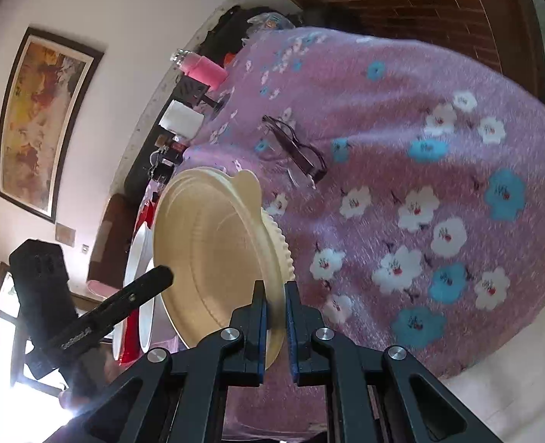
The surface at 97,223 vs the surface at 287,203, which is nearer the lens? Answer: the surface at 287,203
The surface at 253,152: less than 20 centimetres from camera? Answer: nope
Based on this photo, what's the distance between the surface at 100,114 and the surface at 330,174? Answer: 215.3 centimetres
